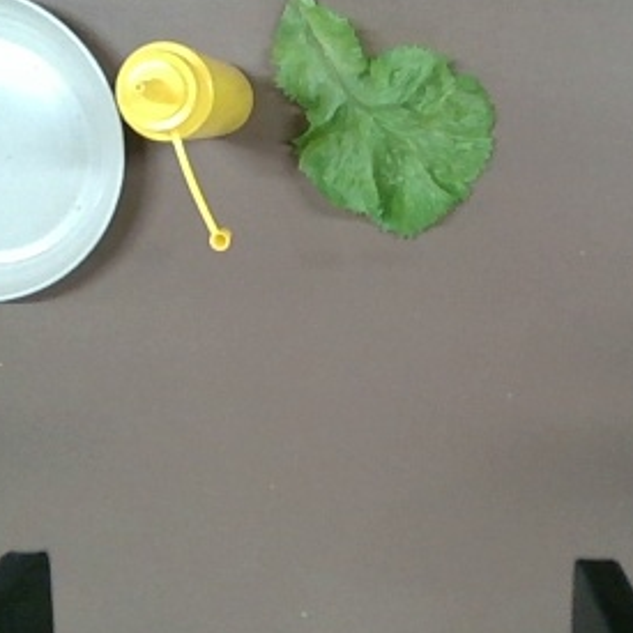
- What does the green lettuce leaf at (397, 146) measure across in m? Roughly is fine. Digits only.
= 0.14
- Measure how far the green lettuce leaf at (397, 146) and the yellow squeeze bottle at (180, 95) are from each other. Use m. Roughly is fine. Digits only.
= 0.17
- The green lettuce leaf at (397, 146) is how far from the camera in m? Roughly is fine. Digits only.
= 0.56
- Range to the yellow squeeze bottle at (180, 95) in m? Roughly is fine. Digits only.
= 0.42
